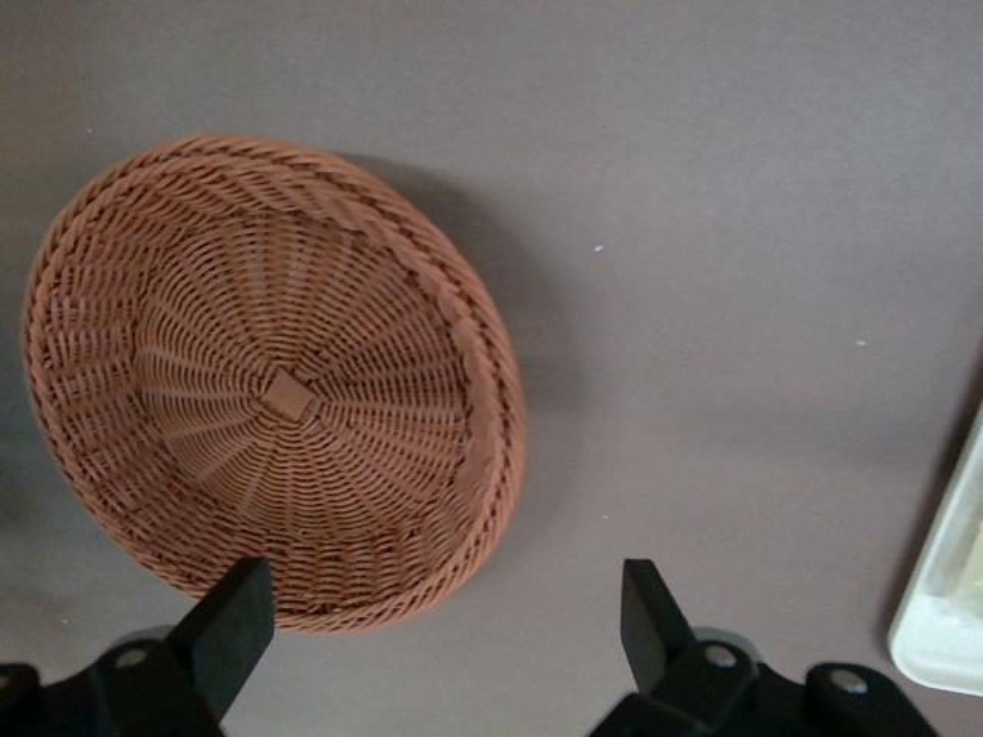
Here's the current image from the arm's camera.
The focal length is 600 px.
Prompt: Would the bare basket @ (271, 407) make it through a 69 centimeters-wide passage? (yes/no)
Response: Yes.

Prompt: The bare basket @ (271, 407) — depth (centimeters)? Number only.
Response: 36.8

